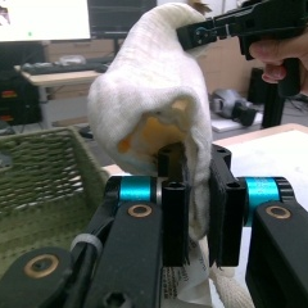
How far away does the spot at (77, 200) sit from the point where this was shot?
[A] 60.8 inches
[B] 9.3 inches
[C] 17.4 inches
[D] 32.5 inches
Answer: [C]
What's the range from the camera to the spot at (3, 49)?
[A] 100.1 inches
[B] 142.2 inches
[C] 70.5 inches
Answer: [A]
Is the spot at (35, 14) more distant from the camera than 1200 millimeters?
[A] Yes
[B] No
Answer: [A]
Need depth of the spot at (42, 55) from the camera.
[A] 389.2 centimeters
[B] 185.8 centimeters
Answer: [B]
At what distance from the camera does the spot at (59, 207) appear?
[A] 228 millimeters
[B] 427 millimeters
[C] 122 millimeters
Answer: [B]
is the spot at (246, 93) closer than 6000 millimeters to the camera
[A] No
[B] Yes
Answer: [B]
